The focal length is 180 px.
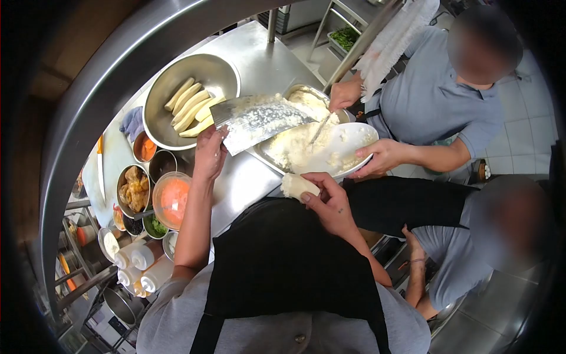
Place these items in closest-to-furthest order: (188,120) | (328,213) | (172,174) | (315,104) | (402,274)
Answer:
(328,213) < (172,174) < (188,120) < (315,104) < (402,274)

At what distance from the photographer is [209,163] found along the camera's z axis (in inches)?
12.91

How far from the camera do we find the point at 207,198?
37.0cm

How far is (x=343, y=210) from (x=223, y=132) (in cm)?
27.3

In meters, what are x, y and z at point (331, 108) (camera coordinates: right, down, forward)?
(0.140, -0.242, 0.514)

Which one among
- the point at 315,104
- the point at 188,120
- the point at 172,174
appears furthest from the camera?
the point at 315,104

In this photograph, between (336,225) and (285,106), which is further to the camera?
(285,106)

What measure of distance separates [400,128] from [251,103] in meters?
0.549

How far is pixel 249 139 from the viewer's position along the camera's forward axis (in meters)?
0.356

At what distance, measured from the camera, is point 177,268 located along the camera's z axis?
31.5cm

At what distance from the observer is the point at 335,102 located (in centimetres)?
49.3

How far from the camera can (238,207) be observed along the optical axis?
611mm

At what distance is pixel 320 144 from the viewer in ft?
1.844

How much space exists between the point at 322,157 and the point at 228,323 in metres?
0.479

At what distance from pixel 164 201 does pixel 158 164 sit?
0.613 feet

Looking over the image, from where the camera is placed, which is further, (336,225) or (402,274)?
(402,274)

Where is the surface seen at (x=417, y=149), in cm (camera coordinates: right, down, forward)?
(32.4, -9.2, 35.5)

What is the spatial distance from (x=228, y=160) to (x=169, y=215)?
0.961ft

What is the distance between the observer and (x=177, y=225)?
1.347 feet

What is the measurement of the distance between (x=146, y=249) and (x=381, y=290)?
23.64 inches

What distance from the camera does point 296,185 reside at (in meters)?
0.323

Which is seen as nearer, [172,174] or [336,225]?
[336,225]

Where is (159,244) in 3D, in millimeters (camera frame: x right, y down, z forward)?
(-420, 192, 464)
